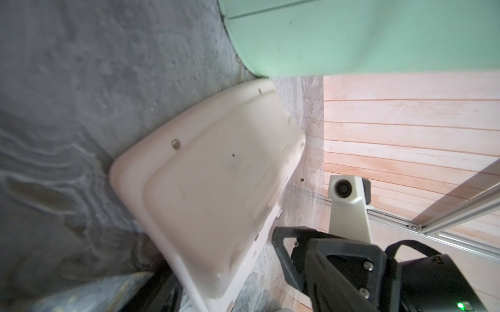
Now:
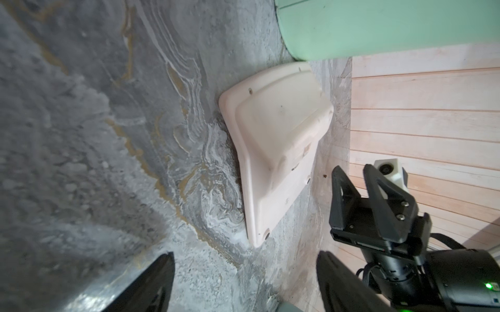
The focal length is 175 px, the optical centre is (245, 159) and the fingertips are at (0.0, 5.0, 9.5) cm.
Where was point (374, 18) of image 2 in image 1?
[362, 41]
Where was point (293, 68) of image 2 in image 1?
[250, 91]
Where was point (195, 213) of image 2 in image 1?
out of view
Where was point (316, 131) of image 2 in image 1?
[284, 177]
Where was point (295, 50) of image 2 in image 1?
[256, 68]
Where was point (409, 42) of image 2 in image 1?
[403, 68]
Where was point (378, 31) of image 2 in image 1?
[365, 56]
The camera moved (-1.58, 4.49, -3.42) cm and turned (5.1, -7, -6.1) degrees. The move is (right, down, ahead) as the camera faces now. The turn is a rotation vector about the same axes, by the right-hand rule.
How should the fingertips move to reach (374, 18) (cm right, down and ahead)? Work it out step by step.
In image 1: (362, 41)
Lens distortion: small
With the camera's turn undone = (362, 41) rotated by (-5.1, 7, 6.1) degrees = (400, 67)
Disparity in y = 67 - 18 = 49 px
Pixels from centre = 67 - 159 = -92 px
Depth = (focal length * move down - pixels from centre * move ahead) / disparity = (175 * 4.49 - (-92) * (-3.42)) / 49 = (785.75 - 314.64) / 49 = 471.11 / 49 = 9.6 cm
Right of the camera: about 7.1 cm
Down from the camera: about -7.3 cm
Offset = (right, down, depth) - fingertips = (7.1, -7.3, 9.6) - (0.0, 5.0, 9.5) = (7.1, -12.3, 0.1) cm
Between the fingers? no
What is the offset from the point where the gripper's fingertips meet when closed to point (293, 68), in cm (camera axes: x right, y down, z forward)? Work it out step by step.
In image 1: (250, 91)
Lens distortion: small
With the camera's turn undone = (250, 91) rotated by (-5.1, 7, 6.1) degrees = (277, 110)
Disparity in y = 110 - 68 = 42 px
Pixels from centre = 110 - 159 = -49 px
Depth = (focal length * move down - pixels from centre * move ahead) / disparity = (175 * 4.49 - (-49) * (-3.42)) / 42 = (785.75 - 167.58) / 42 = 618.17 / 42 = 14.7 cm
Right of the camera: about 4.0 cm
Down from the camera: about -7.2 cm
Offset = (right, down, depth) - fingertips = (4.0, -7.2, 14.7) - (0.0, 5.0, 9.5) = (4.0, -12.2, 5.2) cm
Between the fingers? no
